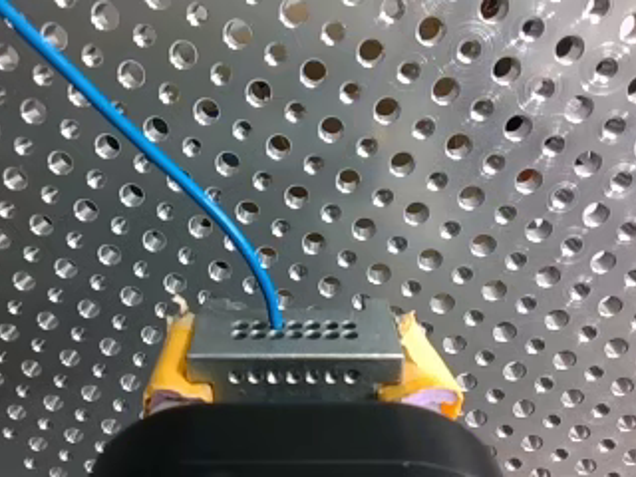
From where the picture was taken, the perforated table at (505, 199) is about 0.22 metres away.
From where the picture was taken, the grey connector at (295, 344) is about 0.12 metres away.
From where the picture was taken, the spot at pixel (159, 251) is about 0.23 metres away.
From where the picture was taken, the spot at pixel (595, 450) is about 0.27 metres away.
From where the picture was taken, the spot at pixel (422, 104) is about 0.21 metres away.
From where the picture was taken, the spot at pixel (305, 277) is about 0.24 metres away.
